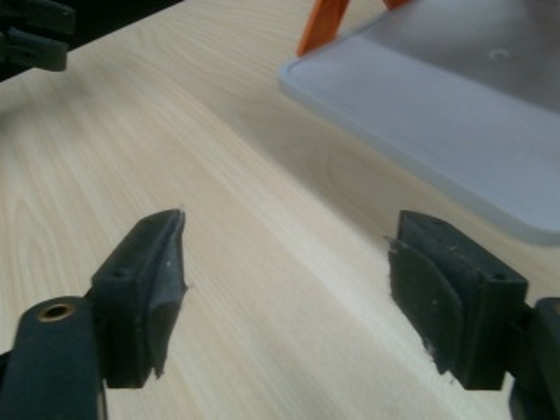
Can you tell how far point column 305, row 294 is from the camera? 19 cm
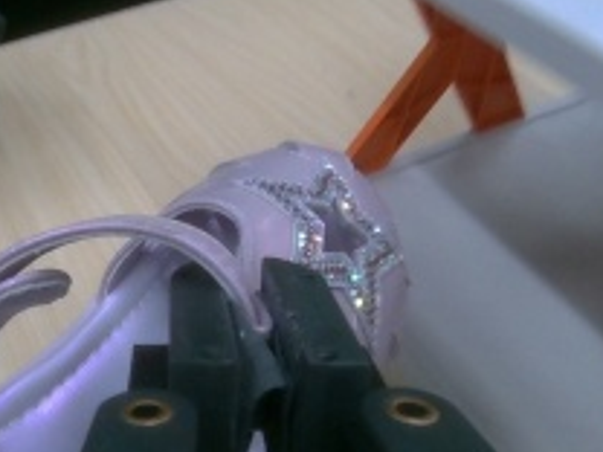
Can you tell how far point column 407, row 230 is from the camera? 35 cm
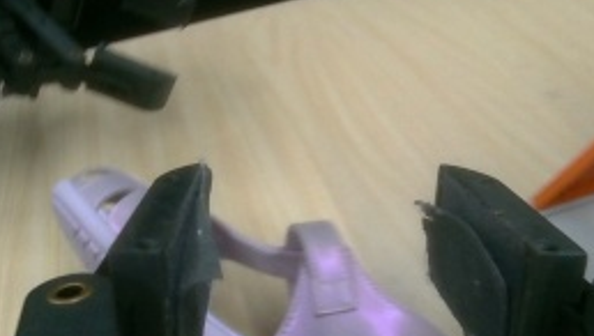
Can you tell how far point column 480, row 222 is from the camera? 8 cm
